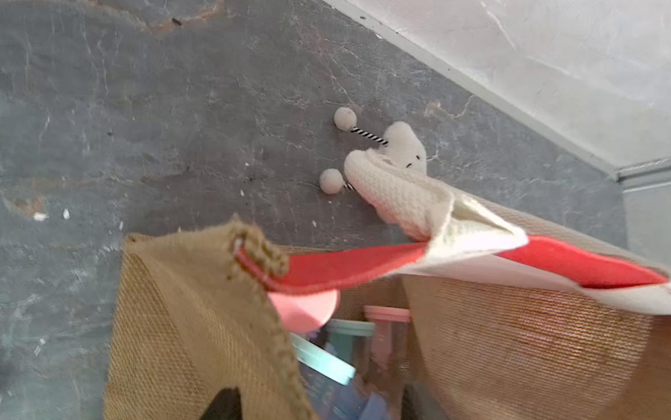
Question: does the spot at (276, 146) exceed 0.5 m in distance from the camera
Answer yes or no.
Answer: No.

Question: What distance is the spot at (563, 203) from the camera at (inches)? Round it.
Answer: The spot at (563, 203) sits about 24 in away.

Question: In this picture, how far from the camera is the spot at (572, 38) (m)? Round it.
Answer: That's 0.45 m.

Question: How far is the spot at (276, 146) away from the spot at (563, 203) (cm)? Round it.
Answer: They're about 48 cm apart.

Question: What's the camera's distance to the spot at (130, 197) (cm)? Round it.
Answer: About 27 cm.

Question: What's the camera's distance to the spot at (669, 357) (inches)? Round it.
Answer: The depth is 7 in.

